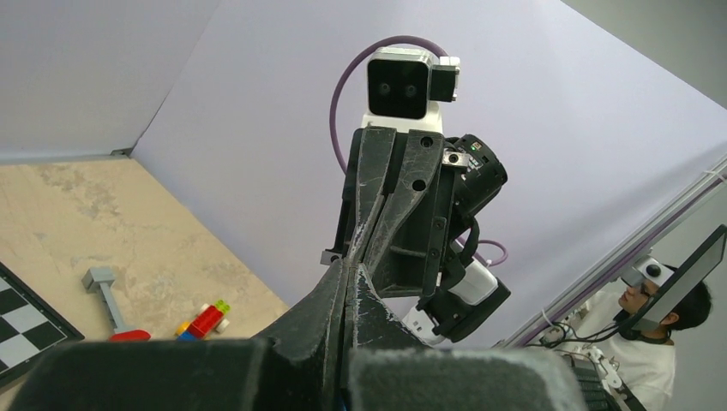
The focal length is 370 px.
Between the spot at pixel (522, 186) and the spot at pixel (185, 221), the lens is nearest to the spot at pixel (522, 186).
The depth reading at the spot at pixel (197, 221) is 0.949 m.
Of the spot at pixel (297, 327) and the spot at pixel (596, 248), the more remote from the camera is the spot at pixel (596, 248).
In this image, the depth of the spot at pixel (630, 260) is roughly 0.722 m.
